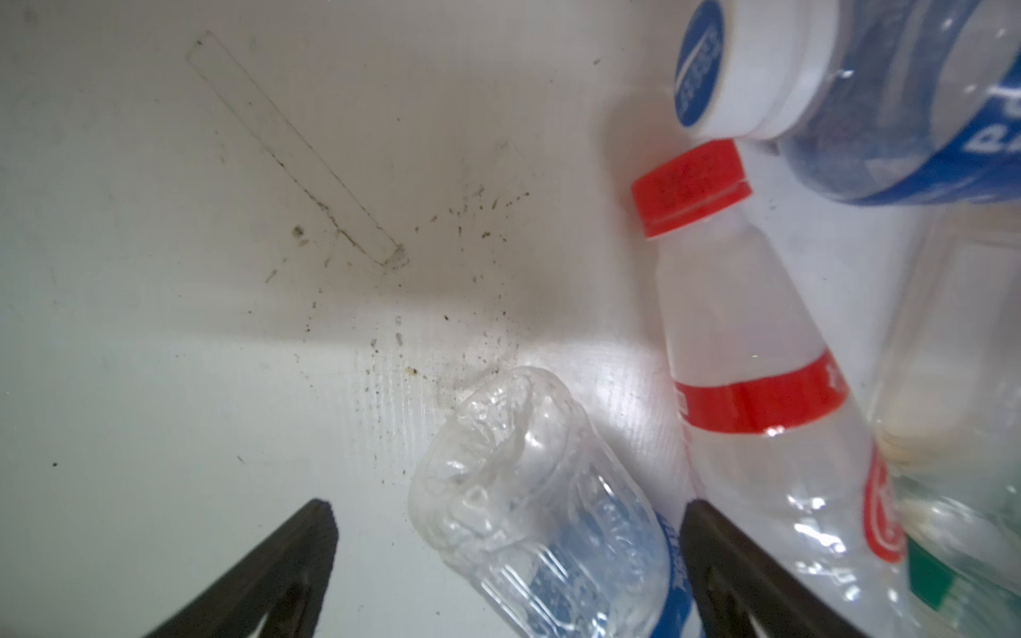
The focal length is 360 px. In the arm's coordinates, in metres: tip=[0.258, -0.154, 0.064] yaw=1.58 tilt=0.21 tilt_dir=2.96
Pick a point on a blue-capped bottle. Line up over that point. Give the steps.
Blue-capped bottle: pixel (880, 87)
Going straight down, the gripper lands at: (504, 415)
Gap right in the picture ≈ 0.077 m
Gap up in the picture ≈ 0.097 m
Picture right, in the arm's axes = (cos(yaw), sin(yaw)) = (cos(1.58), sin(1.58)) = (-0.009, 1.000)
Picture up, in the arm's axes = (-sin(yaw), cos(yaw)) = (-1.000, -0.009)
Move = gap right × picture right + gap up × picture up = 0.077 × (-0.009, 1.000) + 0.097 × (-1.000, -0.009) = (-0.098, 0.076) m
Target = tip + move = (0.258, -0.154) + (-0.098, 0.076) = (0.160, -0.078) m
Length of the move = √((-0.098)² + 0.076²) = 0.124 m
Already lined up (within 0.02 m)? 0.124 ≥ 0.02, so no
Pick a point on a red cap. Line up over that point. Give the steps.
Red cap: pixel (696, 184)
Going straight down, the gripper lands at: (504, 415)
Gap right in the picture ≈ 0.052 m
Gap up in the picture ≈ 0.081 m
Picture right, in the arm's axes = (cos(yaw), sin(yaw)) = (cos(1.58), sin(1.58)) = (-0.009, 1.000)
Picture up, in the arm's axes = (-sin(yaw), cos(yaw)) = (-1.000, -0.009)
Move = gap right × picture right + gap up × picture up = 0.052 × (-0.009, 1.000) + 0.081 × (-1.000, -0.009) = (-0.081, 0.051) m
Target = tip + move = (0.258, -0.154) + (-0.081, 0.051) = (0.177, -0.103) m
Length of the move = √((-0.081)² + 0.051²) = 0.096 m
Already lined up (within 0.02 m)? 0.096 ≥ 0.02, so no
